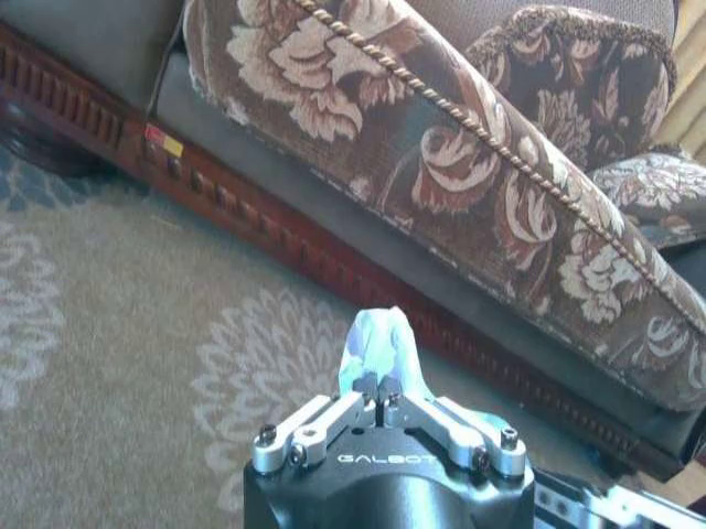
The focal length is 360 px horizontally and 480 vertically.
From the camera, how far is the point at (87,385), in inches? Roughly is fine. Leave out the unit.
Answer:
17
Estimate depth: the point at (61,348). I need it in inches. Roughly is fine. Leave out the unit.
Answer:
18
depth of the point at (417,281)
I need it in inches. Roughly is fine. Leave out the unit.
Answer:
29
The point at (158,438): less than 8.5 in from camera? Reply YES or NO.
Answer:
NO
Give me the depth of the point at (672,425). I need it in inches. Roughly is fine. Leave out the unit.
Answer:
40
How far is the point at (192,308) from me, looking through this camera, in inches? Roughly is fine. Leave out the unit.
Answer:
24
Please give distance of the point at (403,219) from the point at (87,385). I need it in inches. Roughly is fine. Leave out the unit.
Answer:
18
